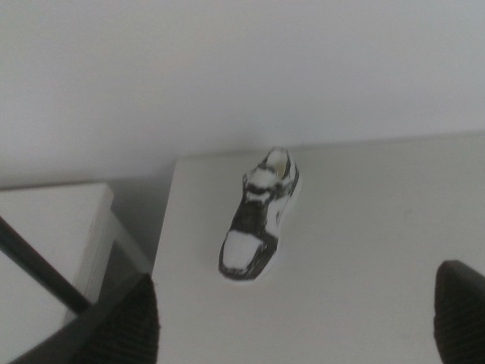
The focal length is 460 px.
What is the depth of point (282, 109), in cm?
56.5
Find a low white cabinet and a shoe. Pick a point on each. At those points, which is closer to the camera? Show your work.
Low white cabinet: at (64, 231), depth ~ 58.3 cm
Shoe: at (259, 228), depth ~ 47.9 cm
Compare the depths: 47.9 < 58.3
Answer: shoe
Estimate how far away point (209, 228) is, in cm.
55.6
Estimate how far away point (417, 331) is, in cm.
43.8
